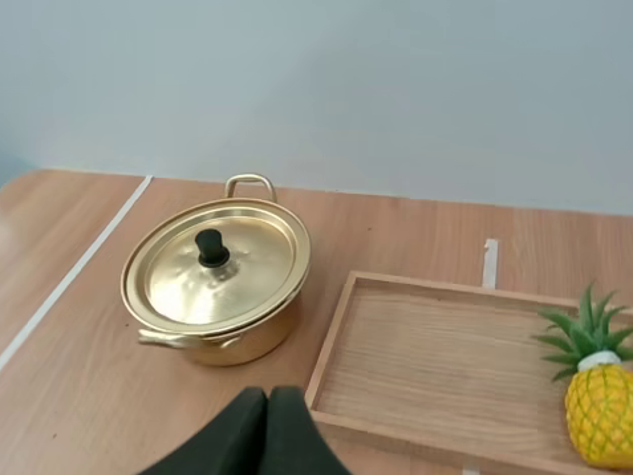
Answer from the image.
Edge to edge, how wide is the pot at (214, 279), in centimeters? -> It's about 17.2 centimeters across.
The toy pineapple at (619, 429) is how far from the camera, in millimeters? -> The depth is 322 millimeters.
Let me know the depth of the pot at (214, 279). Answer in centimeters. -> 43.9 centimeters.
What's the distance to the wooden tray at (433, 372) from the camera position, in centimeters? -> 42.8 centimeters, roughly.
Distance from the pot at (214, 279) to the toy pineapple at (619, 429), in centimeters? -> Around 31.8 centimeters, point to point.
